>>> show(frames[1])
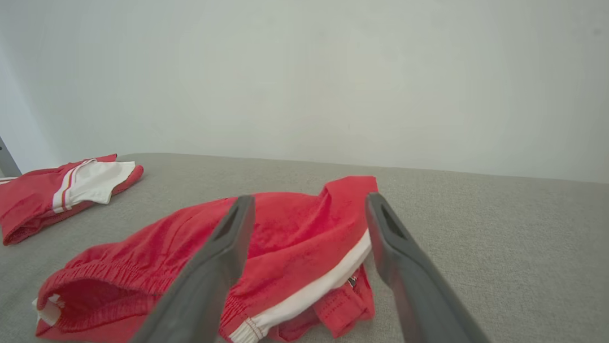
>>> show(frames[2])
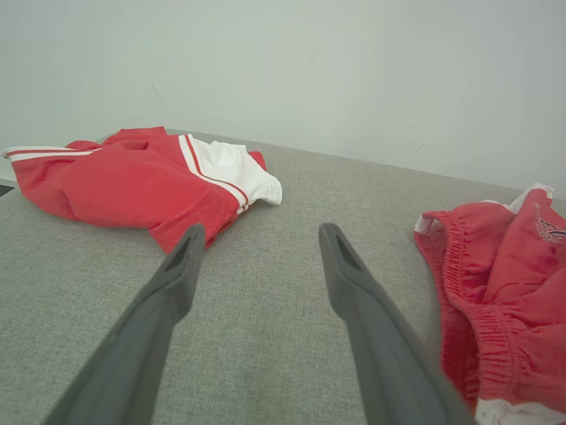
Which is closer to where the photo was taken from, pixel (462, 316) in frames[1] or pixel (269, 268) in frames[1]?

Pixel (462, 316) in frames[1]

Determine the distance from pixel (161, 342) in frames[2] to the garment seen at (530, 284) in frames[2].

0.257m

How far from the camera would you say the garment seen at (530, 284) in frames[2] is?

0.213m

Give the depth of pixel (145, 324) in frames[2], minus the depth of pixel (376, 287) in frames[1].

-0.157m

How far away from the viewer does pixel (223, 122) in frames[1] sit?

0.717m

